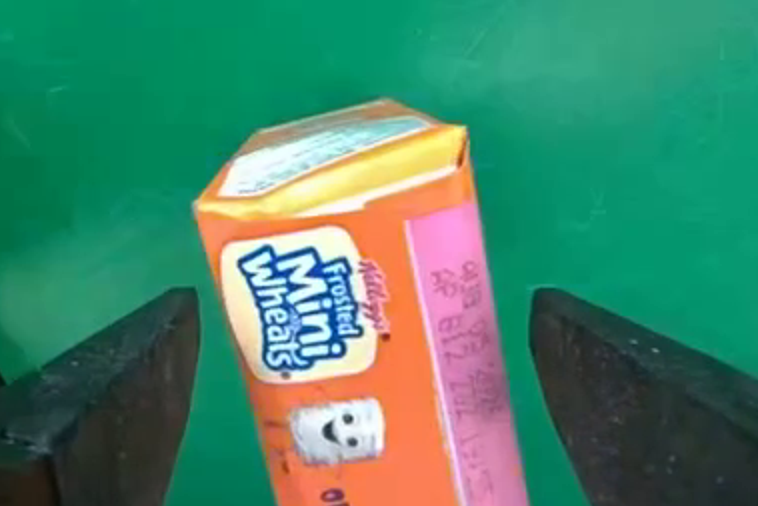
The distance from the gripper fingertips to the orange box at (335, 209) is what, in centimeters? Estimated at 2.3 cm.
